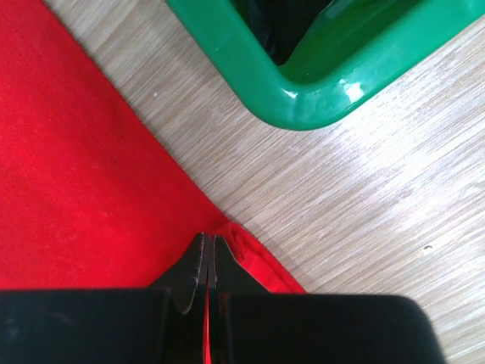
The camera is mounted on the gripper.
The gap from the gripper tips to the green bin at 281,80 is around 8.6 cm.
